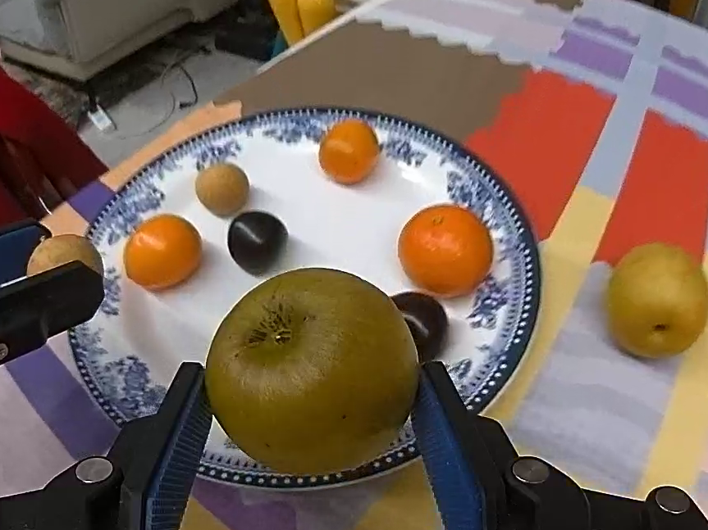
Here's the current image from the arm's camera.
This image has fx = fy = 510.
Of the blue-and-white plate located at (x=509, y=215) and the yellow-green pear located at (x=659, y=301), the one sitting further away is the blue-and-white plate.
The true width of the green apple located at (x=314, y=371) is 49mm.
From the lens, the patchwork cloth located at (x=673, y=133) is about 287mm away.
